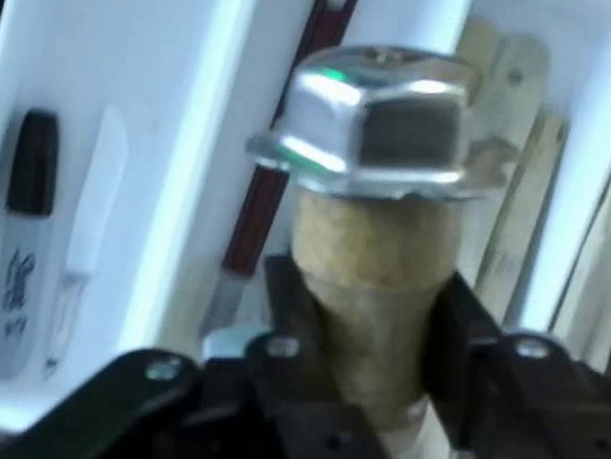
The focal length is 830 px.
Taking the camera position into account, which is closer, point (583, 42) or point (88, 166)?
point (88, 166)

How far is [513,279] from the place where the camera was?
42.9 centimetres

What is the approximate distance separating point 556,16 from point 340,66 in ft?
1.008

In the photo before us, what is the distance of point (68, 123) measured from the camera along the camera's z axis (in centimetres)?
39.2

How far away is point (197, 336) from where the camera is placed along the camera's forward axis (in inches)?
16.51

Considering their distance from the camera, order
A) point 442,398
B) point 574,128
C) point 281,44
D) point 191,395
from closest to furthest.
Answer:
point 191,395 < point 442,398 < point 281,44 < point 574,128

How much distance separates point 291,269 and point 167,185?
0.800 ft

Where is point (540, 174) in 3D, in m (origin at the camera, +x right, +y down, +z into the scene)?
(0.115, -0.027, 0.431)

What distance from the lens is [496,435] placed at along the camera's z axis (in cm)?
13.4

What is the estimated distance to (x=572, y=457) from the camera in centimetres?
10.0

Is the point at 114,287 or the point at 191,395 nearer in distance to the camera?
the point at 191,395

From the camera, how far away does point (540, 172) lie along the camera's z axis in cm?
43.1

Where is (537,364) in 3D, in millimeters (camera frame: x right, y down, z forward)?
(34, 20, 130)

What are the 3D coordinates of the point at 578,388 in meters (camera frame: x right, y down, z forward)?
(0.039, 0.023, 0.124)

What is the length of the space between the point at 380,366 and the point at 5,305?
0.947 ft

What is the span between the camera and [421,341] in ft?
0.512

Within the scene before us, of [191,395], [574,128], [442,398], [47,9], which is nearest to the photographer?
[191,395]

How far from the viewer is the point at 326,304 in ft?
0.497

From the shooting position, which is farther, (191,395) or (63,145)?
(63,145)

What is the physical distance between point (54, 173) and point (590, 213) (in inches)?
10.20

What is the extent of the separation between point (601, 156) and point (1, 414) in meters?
0.314

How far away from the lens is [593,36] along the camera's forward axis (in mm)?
423

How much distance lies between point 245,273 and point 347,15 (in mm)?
135
